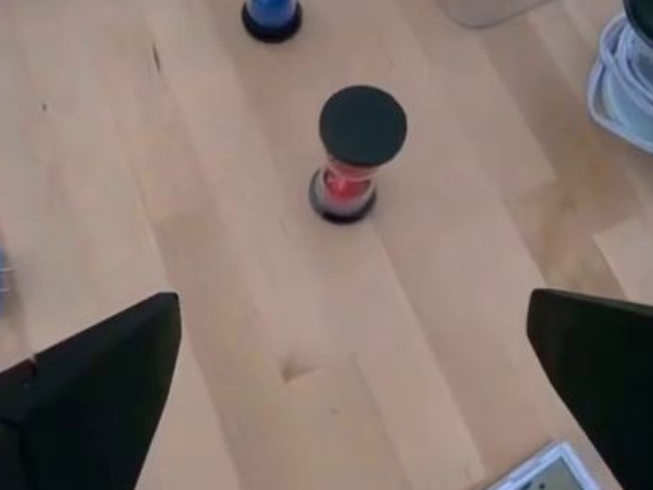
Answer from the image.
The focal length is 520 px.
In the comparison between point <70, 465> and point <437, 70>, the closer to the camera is point <70, 465>.
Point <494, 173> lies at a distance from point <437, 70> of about 9.2 cm.
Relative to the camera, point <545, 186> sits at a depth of 38.0 cm.
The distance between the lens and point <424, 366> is 34.2 cm.
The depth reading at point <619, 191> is 38.3 cm.
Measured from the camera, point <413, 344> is 34.5 cm away.
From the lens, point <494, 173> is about 38.0 cm away.
